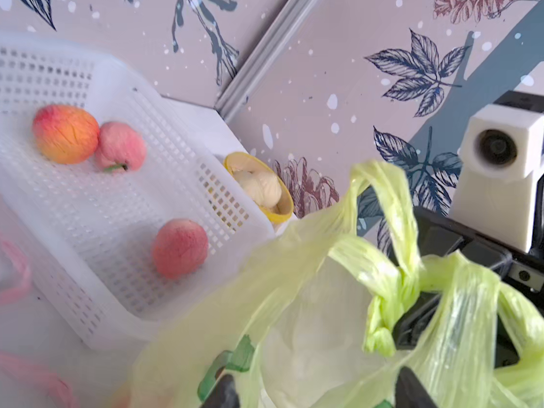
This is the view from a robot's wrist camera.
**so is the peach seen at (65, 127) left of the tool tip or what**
yep

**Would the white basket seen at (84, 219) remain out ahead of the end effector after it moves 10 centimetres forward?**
yep

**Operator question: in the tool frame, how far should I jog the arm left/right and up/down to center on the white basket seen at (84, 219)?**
26.5 centimetres to the left; 10.4 centimetres down

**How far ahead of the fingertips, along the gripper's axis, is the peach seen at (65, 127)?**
31.0 centimetres

